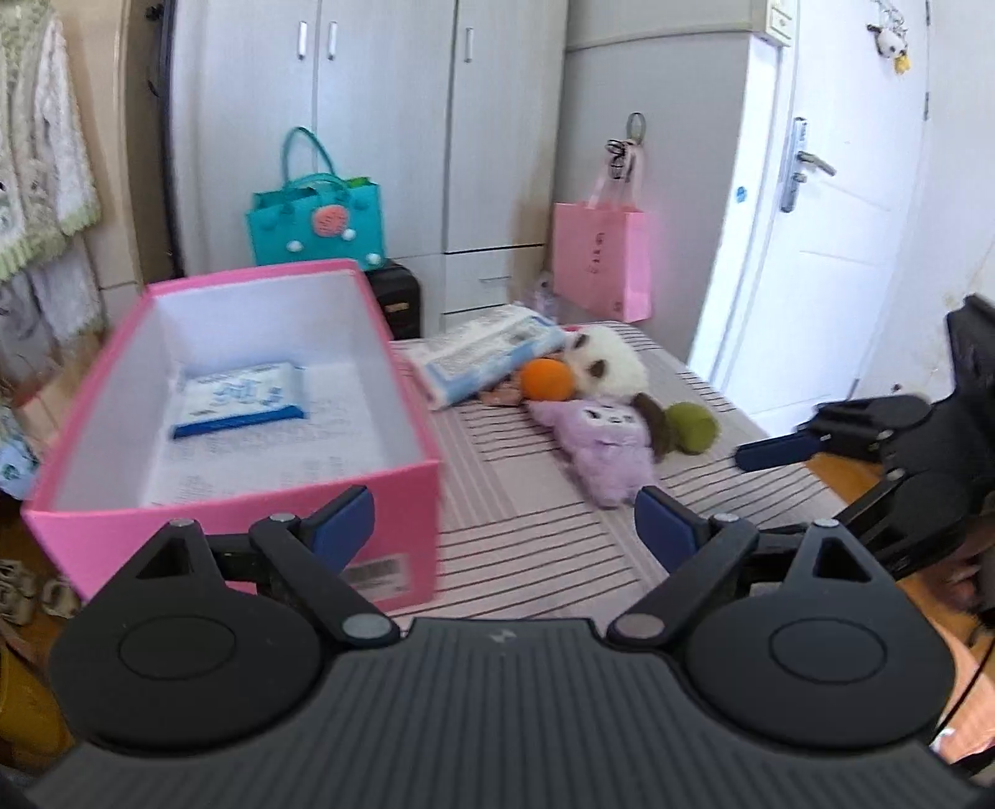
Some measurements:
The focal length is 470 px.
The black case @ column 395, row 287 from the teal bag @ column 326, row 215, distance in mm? about 237 mm
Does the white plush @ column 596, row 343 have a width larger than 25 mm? yep
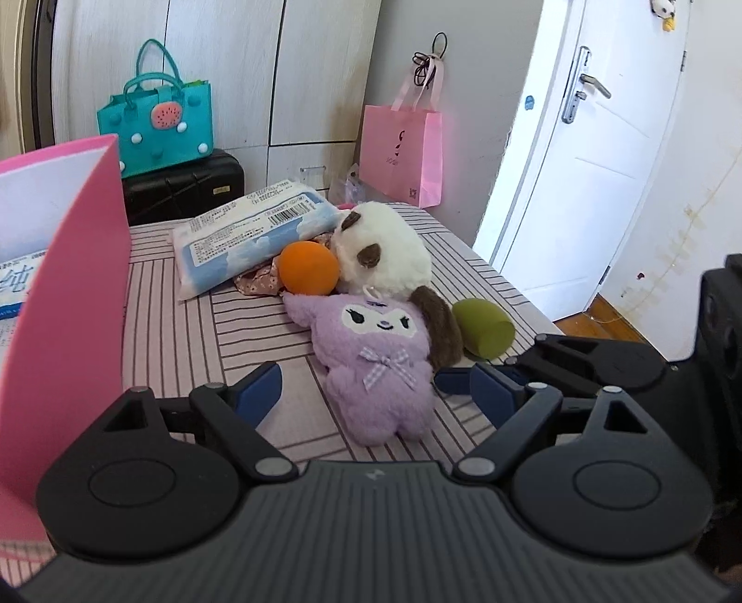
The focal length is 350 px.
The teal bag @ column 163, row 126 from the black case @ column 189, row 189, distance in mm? about 179 mm
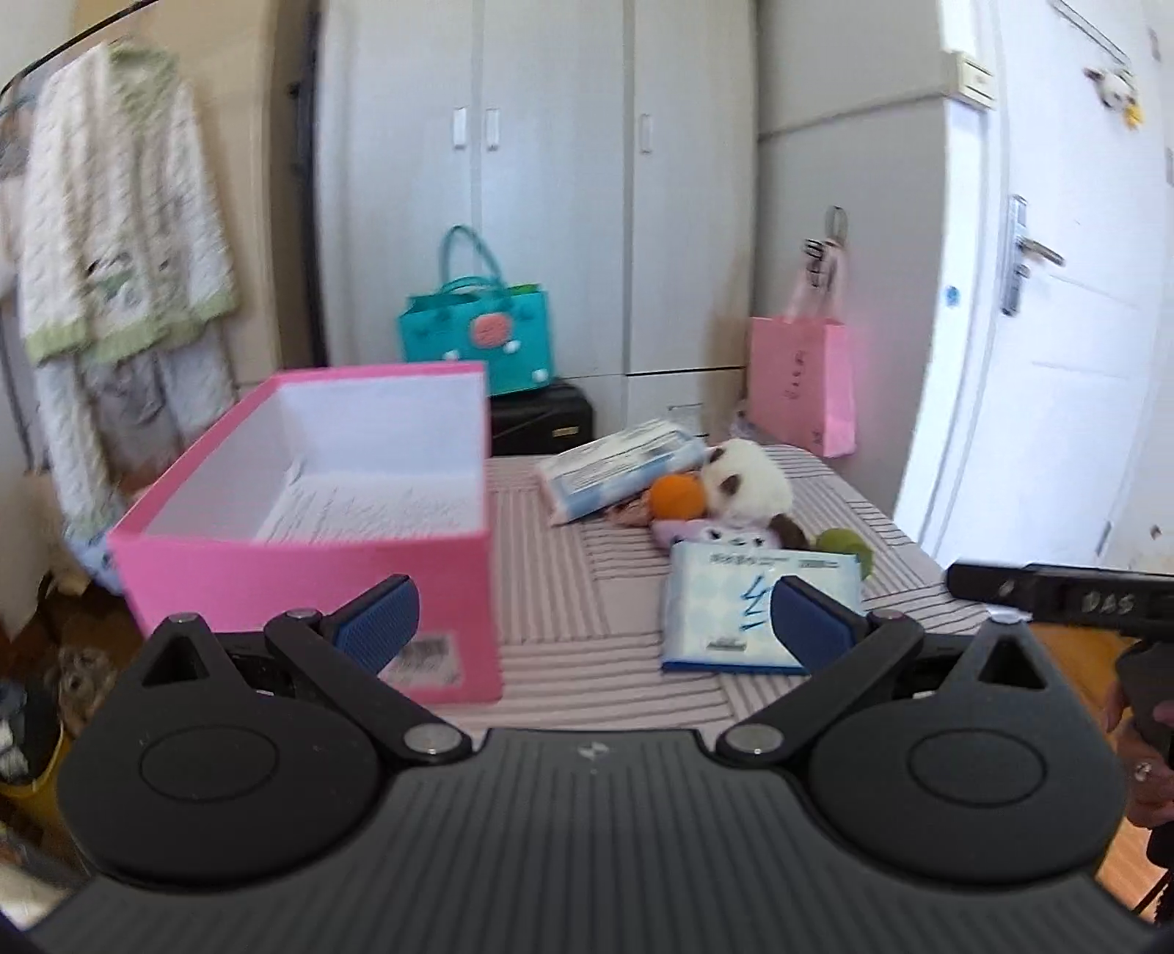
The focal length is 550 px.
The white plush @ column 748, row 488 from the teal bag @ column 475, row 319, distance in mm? about 765 mm
